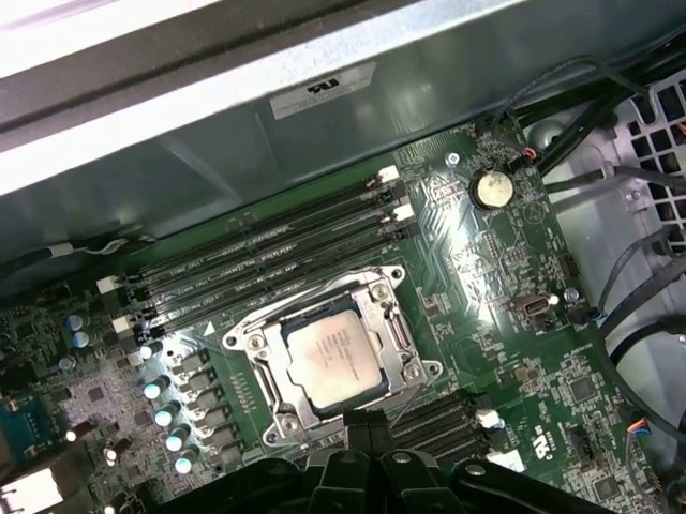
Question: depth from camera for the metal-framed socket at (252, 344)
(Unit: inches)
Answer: 8.6

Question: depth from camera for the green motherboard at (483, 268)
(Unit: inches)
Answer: 9.2

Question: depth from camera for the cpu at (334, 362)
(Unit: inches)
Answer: 8.6

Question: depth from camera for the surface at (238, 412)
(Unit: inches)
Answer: 8.8

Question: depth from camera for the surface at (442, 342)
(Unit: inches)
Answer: 9.1

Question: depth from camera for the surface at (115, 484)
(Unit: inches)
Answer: 8.6

